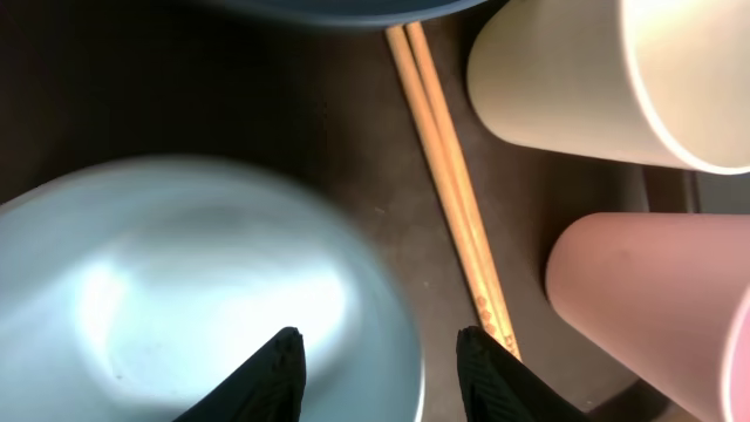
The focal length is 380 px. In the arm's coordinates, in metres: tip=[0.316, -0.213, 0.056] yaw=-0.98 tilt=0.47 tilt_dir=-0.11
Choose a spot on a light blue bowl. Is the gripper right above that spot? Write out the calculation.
Light blue bowl: at (176, 281)
Going straight down, the gripper lands at: (333, 286)
Error right in the picture ~ -0.054 m
Error up in the picture ~ 0.006 m
Picture right, in the arm's axes = (cos(yaw), sin(yaw)) = (cos(-0.98), sin(-0.98)) = (0.557, -0.830)
Picture up, in the arm's axes = (-sin(yaw), cos(yaw)) = (0.830, 0.557)
Move = error right * picture right + error up * picture up = -0.054 * (0.557, -0.830) + 0.006 * (0.830, 0.557) = (-0.025, 0.048) m
Goal = tip + move = (0.316, -0.213) + (-0.025, 0.048) = (0.291, -0.165) m
Distance to move = sqrt((-0.025)**2 + 0.048**2) = 0.054 m
Lined up (within 0.02 m)? 0.054 >= 0.02, so no
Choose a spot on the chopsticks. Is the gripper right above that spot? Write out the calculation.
Chopsticks: at (451, 201)
Going straight down, the gripper lands at: (333, 286)
Error right in the picture ~ 0.048 m
Error up in the picture ~ 0.033 m
Picture right, in the arm's axes = (cos(yaw), sin(yaw)) = (cos(-0.98), sin(-0.98)) = (0.557, -0.830)
Picture up, in the arm's axes = (-sin(yaw), cos(yaw)) = (0.830, 0.557)
Move = error right * picture right + error up * picture up = 0.048 * (0.557, -0.830) + 0.033 * (0.830, 0.557) = (0.054, -0.021) m
Goal = tip + move = (0.316, -0.213) + (0.054, -0.021) = (0.370, -0.234) m
Distance to move = sqrt(0.054**2 + (-0.021)**2) = 0.058 m
Lined up (within 0.02 m)? 0.058 >= 0.02, so no
